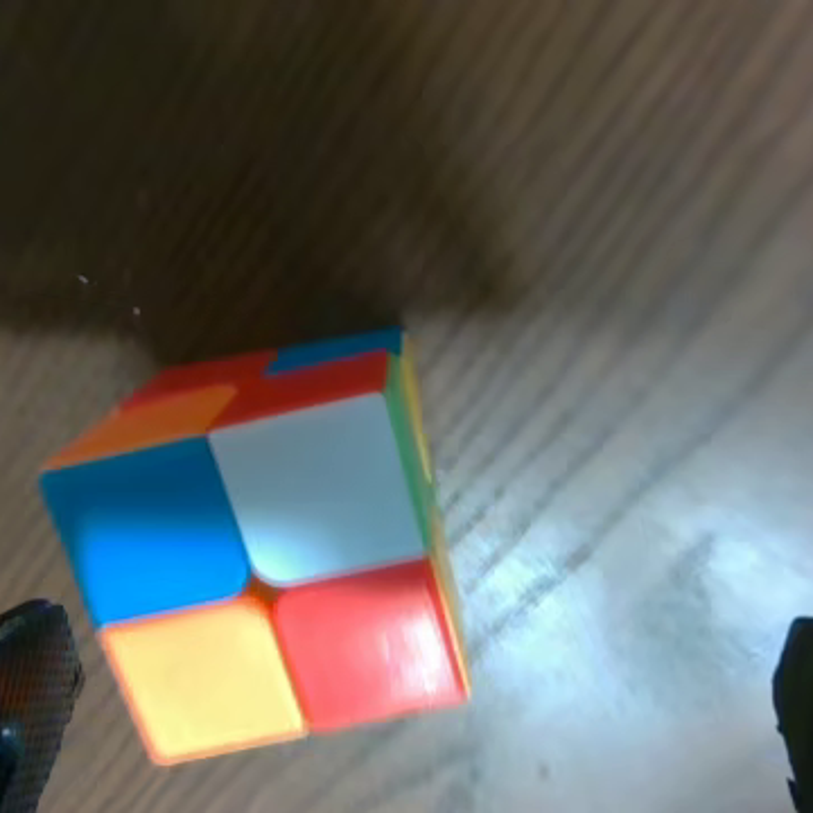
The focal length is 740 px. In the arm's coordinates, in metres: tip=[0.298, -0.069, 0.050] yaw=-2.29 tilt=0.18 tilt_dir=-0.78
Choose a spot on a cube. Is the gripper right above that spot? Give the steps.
Cube: pixel (238, 497)
Spot straight below the gripper: (413, 631)
Offset right in the picture: about -0.024 m
Offset up in the picture: about 0.020 m
Picture right, in the arm's axes = (cos(yaw), sin(yaw)) = (cos(-2.29), sin(-2.29)) = (-0.659, -0.752)
Picture up, in the arm's axes = (-sin(yaw), cos(yaw)) = (0.752, -0.659)
Move = offset right * picture right + offset up * picture up = -0.024 * (-0.659, -0.752) + 0.020 * (0.752, -0.659) = (0.031, 0.005) m
New position = tip + move = (0.298, -0.069) + (0.031, 0.005) = (0.329, -0.064) m
Distance to move = sqrt(0.031^2 + 0.005^2) = 0.031 m
Lined up (within 0.02 m)? 0.031 >= 0.02, so no
